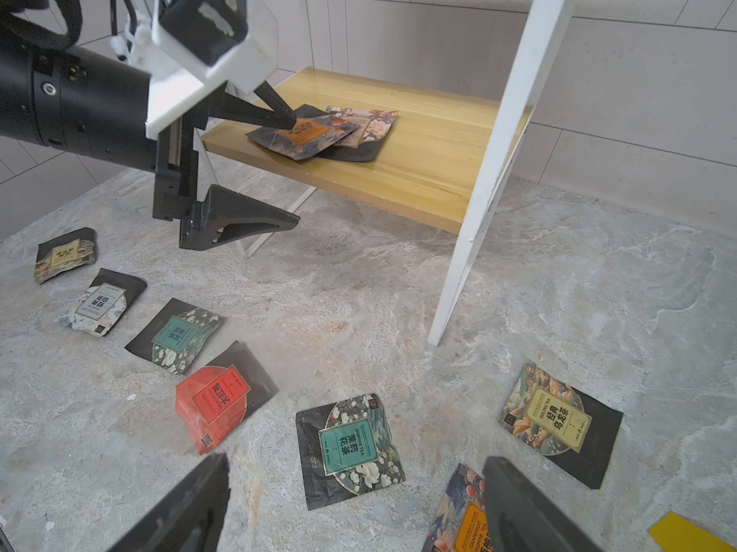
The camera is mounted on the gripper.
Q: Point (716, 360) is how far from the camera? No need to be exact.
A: 34 cm
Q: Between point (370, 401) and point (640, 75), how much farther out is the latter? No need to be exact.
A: 11 cm
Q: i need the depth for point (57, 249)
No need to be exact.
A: 46 cm
